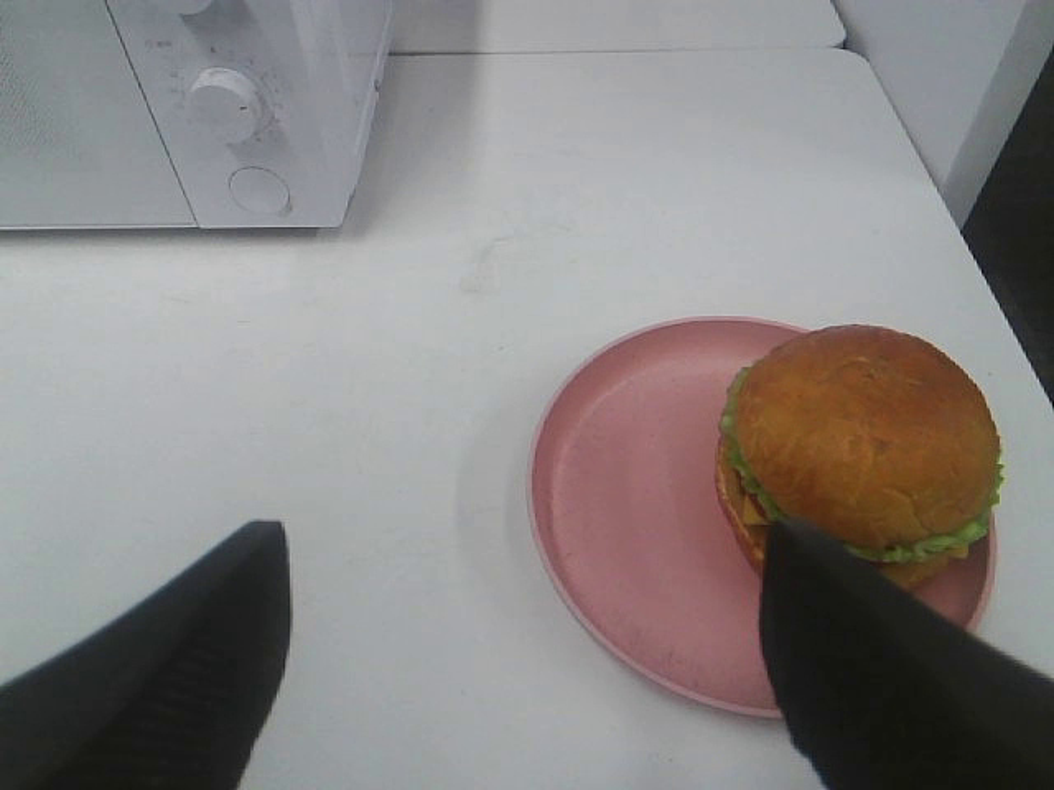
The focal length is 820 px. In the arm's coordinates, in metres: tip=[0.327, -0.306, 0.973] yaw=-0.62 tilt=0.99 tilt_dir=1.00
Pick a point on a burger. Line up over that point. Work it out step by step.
Burger: at (860, 453)
Spot straight below the gripper: below the picture
Offset right in the picture ≈ 0.113 m
Offset up in the picture ≈ 0.104 m
Picture right, in the arm's axes = (cos(yaw), sin(yaw)) = (cos(-0.62), sin(-0.62)) = (0.814, -0.581)
Picture up, in the arm's axes = (-sin(yaw), cos(yaw)) = (0.581, 0.814)
Move = offset right · picture right + offset up · picture up = 0.113 · (0.814, -0.581) + 0.104 · (0.581, 0.814) = (0.152, 0.019) m
Target = tip + move = (0.327, -0.306) + (0.152, 0.019) = (0.479, -0.287) m
Length of the move = √(0.152² + 0.019²) = 0.153 m
Lined up before moving (within 0.02 m)? 0.153 ≥ 0.02, so no
